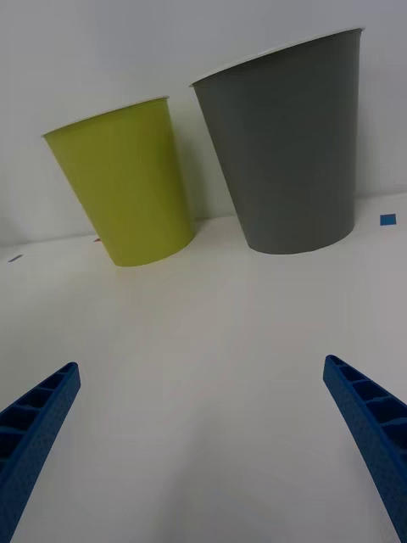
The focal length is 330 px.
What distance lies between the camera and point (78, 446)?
0.842 feet

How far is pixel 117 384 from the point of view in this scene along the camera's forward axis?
12.09 inches

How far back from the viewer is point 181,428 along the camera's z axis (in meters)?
0.25

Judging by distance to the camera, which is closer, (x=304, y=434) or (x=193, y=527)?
(x=193, y=527)

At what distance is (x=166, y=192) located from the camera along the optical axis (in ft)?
1.69

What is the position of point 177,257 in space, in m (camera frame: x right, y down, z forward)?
(-0.040, -0.024, 0.538)

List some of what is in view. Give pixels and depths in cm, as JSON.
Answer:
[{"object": "light green bin", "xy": [132, 191], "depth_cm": 48.7}]

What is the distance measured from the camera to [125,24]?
0.53 meters

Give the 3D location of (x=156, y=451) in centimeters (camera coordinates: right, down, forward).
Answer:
(-3.3, 12.7, 23.4)

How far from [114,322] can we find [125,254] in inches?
6.53

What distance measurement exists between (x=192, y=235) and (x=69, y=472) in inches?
16.72

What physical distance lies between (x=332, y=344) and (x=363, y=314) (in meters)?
0.05

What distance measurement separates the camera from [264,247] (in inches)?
18.16

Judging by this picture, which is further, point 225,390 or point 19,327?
point 19,327

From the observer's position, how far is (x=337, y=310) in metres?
0.32

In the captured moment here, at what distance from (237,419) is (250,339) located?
0.287 ft

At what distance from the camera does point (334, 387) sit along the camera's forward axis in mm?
143

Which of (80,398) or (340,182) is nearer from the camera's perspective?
(80,398)
